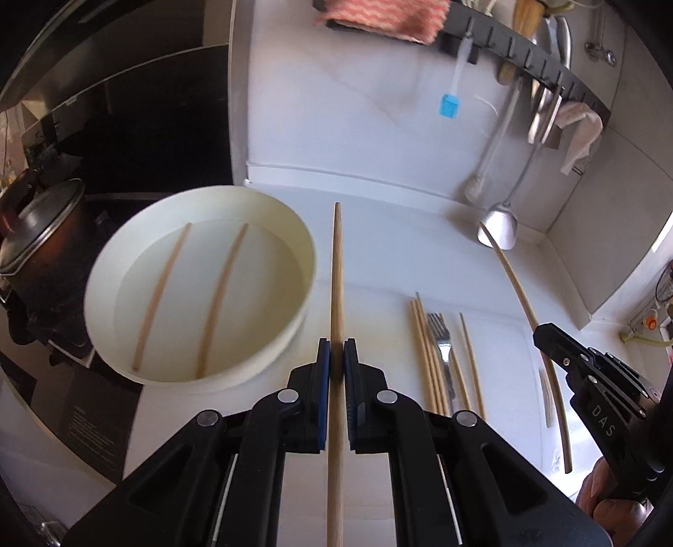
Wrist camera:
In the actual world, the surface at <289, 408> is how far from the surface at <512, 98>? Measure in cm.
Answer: Around 54.2 cm.
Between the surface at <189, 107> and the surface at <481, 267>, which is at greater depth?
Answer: The surface at <481, 267>.
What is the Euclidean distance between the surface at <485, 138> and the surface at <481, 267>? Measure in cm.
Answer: Around 25.2 cm.
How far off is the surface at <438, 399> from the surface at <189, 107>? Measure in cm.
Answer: Around 54.3 cm.
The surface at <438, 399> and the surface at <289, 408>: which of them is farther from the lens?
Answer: The surface at <438, 399>.
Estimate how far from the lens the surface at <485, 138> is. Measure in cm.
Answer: Around 37.8 cm.
